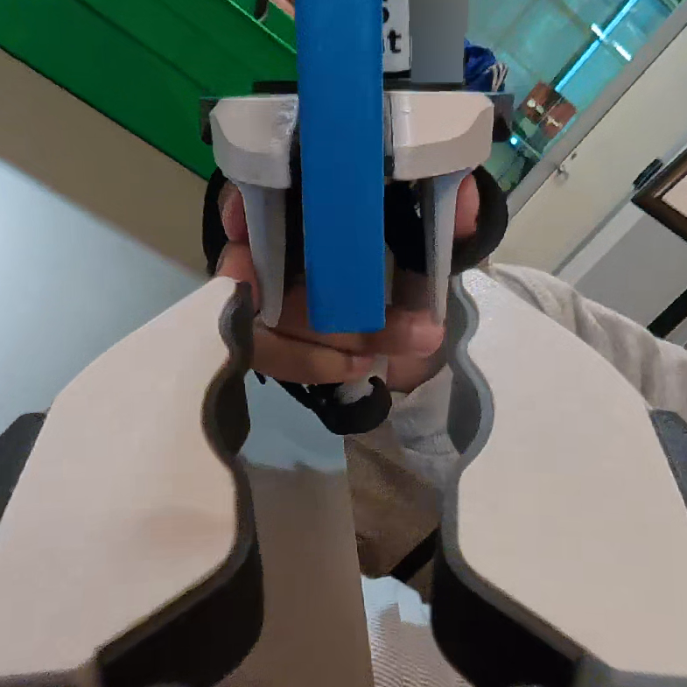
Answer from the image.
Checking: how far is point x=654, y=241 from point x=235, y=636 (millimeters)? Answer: 3344 mm
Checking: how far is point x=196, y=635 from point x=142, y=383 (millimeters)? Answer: 39 mm
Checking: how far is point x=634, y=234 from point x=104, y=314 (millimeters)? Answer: 3202 mm
